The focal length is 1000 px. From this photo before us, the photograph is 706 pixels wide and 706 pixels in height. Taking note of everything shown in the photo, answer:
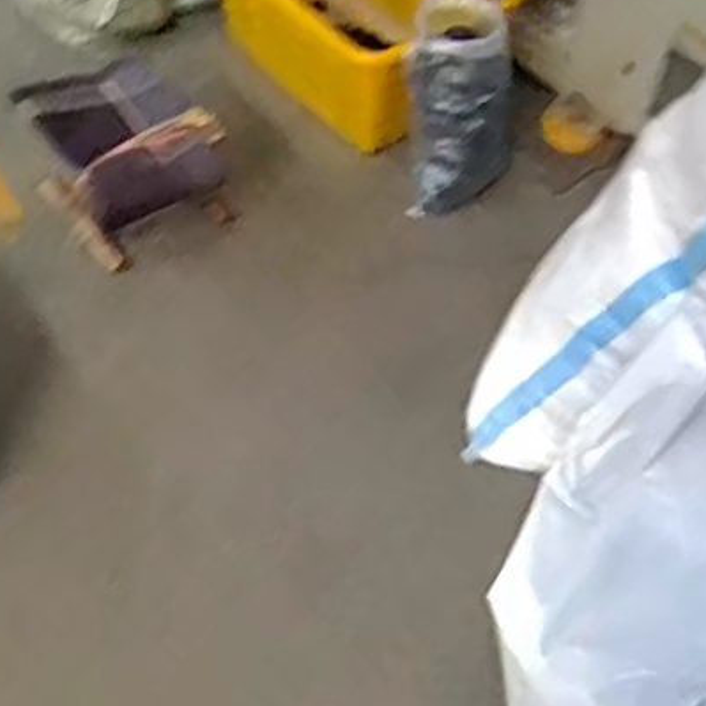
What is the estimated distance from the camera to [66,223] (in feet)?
5.81

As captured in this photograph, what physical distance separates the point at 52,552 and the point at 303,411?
0.44 meters

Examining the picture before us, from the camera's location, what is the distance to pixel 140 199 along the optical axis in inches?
66.73

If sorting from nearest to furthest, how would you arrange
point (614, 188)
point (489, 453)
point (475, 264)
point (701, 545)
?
point (701, 545) < point (614, 188) < point (489, 453) < point (475, 264)

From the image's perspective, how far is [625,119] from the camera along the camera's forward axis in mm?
1860

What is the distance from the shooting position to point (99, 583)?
1.39 metres

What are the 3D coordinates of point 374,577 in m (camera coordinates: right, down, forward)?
(0.031, 0.329, 1.471)

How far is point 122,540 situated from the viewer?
140.6 cm

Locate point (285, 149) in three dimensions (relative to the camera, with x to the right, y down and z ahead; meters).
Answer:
(-0.132, -0.400, 1.942)

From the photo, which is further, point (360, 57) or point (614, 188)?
point (360, 57)

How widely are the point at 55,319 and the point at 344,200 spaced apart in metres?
0.56

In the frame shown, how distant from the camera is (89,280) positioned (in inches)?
67.53

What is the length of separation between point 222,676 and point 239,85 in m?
1.21

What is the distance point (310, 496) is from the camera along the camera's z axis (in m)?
1.52

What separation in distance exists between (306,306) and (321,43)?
0.51 meters

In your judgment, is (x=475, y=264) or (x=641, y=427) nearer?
(x=641, y=427)

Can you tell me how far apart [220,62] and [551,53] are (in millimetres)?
688

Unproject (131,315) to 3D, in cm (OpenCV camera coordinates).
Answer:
(-37.9, -6.4, 170.0)

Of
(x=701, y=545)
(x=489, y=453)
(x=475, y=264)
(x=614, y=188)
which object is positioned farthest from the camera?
(x=475, y=264)

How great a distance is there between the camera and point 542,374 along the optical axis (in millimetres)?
1471

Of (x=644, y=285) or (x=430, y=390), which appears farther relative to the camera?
(x=430, y=390)

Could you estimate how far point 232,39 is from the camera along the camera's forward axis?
208.0 cm

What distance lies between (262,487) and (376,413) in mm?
222
